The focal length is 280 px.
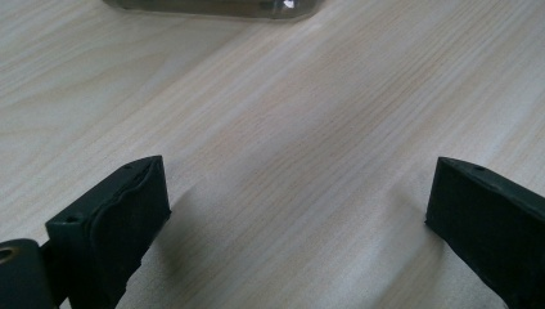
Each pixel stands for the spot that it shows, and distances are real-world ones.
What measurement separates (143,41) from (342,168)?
113 millimetres

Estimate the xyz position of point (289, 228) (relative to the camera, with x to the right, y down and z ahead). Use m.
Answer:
(0.006, 0.026, 0.098)

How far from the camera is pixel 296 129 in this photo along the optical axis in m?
0.115

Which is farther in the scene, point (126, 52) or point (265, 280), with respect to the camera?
point (126, 52)

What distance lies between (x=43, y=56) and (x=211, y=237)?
12.3cm

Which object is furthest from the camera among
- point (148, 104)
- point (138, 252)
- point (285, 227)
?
point (148, 104)

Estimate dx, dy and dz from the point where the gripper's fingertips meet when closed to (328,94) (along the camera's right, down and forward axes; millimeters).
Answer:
(15, -34, 9)

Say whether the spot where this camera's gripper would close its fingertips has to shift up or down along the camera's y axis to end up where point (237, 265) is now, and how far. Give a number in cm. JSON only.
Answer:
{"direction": "down", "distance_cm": 3.0}

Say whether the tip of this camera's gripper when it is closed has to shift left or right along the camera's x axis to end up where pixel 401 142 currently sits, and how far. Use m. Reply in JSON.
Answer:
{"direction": "right", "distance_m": 0.043}

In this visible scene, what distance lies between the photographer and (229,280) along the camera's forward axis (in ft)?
0.298

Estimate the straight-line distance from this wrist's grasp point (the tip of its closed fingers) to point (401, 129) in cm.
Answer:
4.7

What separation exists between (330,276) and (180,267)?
5.0cm

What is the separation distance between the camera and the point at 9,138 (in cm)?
11.4

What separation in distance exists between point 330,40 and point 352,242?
0.313ft

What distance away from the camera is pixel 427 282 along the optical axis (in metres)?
0.091

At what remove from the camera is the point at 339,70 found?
0.129 meters

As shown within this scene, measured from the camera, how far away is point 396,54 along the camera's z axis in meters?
0.133

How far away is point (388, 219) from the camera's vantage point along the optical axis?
99 millimetres

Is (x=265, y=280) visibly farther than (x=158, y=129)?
No

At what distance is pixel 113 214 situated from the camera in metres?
0.062

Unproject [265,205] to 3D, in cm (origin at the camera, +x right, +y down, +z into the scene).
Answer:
(-0.3, 1.8, 10.2)

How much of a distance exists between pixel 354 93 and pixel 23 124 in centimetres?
14.2

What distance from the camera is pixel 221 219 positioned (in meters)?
0.099

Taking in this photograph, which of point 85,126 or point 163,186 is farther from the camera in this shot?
point 85,126

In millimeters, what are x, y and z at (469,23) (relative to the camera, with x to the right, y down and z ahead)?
(101, -67, 141)

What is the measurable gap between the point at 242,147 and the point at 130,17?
9.9 centimetres

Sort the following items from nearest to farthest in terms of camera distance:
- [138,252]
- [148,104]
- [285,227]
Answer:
[138,252], [285,227], [148,104]
